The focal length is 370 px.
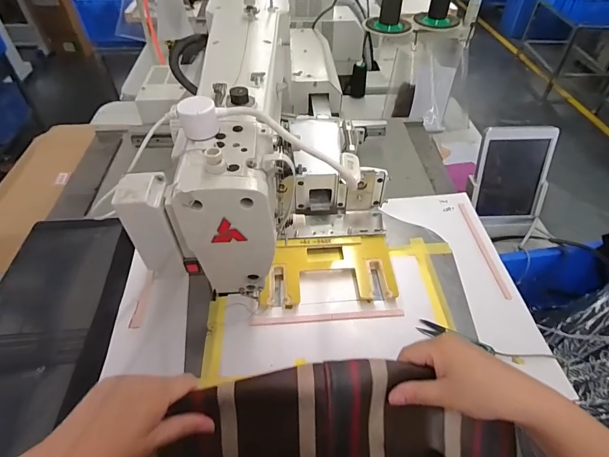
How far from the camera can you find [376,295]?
564mm

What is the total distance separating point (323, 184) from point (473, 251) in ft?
0.92

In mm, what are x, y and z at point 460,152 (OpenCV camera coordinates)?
(440, -215, 1023)

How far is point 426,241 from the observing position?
24.87 inches

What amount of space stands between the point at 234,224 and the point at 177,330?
0.24 metres

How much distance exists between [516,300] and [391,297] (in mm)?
192

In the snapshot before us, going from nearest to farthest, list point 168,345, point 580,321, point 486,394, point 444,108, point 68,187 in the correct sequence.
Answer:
point 486,394
point 168,345
point 580,321
point 68,187
point 444,108

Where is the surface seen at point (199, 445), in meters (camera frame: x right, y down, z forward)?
(-0.098, 0.204, 0.350)

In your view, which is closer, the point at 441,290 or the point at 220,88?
the point at 220,88

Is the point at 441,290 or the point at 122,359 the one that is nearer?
the point at 122,359

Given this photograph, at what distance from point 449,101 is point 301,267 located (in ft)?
2.55

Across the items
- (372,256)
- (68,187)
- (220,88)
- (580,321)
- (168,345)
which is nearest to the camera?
(220,88)

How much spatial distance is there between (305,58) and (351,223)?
1.658ft

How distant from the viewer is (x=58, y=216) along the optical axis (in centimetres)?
73.8

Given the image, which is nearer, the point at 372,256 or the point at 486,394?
the point at 486,394

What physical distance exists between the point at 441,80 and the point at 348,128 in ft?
1.68

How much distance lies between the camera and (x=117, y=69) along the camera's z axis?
192.9 centimetres

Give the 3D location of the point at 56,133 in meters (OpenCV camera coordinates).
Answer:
(-0.569, -0.218, 0.871)

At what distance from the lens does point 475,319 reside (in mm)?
538

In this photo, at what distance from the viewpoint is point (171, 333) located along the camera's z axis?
0.53 metres

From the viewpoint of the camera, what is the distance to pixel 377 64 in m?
1.37

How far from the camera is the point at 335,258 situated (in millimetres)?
611

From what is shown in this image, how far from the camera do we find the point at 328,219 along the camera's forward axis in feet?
2.16
